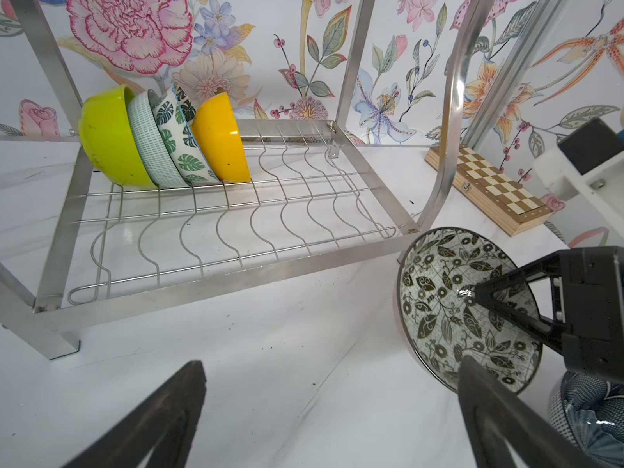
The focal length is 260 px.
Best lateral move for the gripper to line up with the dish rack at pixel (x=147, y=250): left.
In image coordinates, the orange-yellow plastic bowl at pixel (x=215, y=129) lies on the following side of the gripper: left.
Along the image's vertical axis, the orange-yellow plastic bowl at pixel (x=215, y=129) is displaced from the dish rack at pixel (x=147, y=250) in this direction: up.
